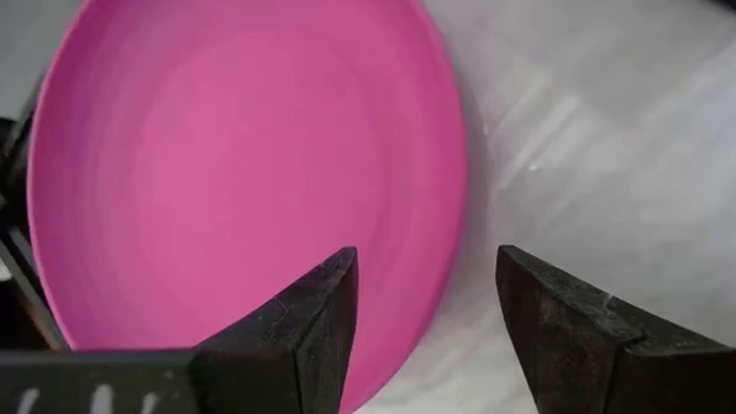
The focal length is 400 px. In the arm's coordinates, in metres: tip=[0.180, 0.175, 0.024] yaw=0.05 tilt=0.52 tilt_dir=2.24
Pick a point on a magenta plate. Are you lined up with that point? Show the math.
Magenta plate: pixel (236, 168)
Spot straight below the gripper: (449, 259)
Error right in the picture: about -0.094 m
Error up in the picture: about 0.036 m
Picture right, in the arm's axes = (cos(yaw), sin(yaw)) = (cos(0.05), sin(0.05)) = (0.999, 0.050)
Picture up, in the arm's axes = (-sin(yaw), cos(yaw)) = (-0.050, 0.999)
Move = error right * picture right + error up * picture up = -0.094 * (0.999, 0.050) + 0.036 * (-0.050, 0.999) = (-0.096, 0.031) m
New position = tip + move = (0.180, 0.175) + (-0.096, 0.031) = (0.084, 0.206) m
Distance to move = sqrt((-0.096)^2 + 0.031^2) = 0.101 m
Lined up (within 0.02 m)? 0.101 >= 0.02, so no
